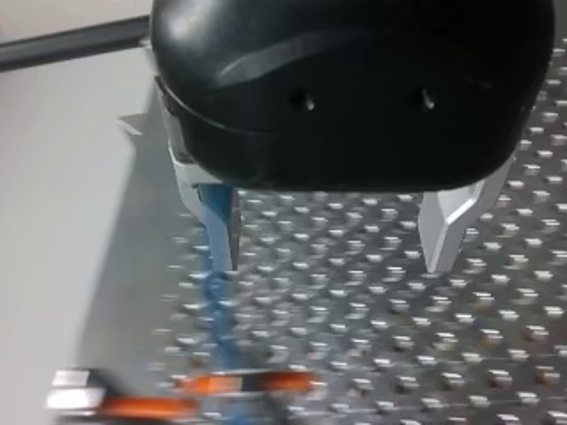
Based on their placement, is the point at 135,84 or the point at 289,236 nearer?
the point at 289,236

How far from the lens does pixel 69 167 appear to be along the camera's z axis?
427mm

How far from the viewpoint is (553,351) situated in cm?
23.8

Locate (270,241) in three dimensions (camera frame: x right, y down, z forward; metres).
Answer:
(-0.008, 0.017, 0.311)

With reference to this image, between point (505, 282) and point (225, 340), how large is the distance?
0.14 metres

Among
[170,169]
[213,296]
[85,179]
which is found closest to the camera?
[213,296]

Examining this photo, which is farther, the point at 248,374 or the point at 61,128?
the point at 61,128

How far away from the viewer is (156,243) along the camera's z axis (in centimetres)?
32.8

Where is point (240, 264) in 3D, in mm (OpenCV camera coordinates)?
(-25, 30, 304)

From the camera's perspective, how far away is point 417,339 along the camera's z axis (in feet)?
0.84

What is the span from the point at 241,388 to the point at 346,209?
0.12 m

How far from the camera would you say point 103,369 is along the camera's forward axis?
0.28 metres

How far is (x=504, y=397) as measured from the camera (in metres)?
0.23

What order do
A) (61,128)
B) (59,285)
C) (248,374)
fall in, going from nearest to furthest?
1. (248,374)
2. (59,285)
3. (61,128)

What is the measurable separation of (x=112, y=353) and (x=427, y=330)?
163 millimetres

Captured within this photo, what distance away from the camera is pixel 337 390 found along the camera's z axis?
0.813ft

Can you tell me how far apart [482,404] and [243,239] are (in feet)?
0.50

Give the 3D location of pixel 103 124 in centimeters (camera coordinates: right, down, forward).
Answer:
(-15.0, -7.3, 45.5)

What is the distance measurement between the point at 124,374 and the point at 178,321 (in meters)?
0.04

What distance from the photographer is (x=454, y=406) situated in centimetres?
23.2

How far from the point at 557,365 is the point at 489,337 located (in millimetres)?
29

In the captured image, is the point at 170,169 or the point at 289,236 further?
the point at 170,169

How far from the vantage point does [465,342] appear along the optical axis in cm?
24.9
